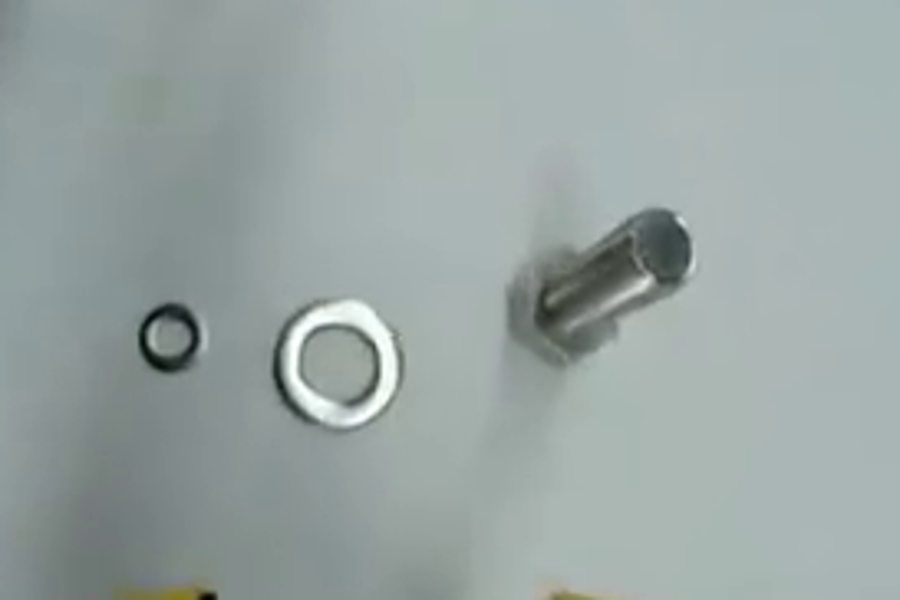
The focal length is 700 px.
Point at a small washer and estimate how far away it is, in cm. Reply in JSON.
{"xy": [357, 318], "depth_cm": 19.4}
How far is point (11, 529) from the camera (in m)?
0.173
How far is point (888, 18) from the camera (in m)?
0.253
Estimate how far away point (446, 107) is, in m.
0.213
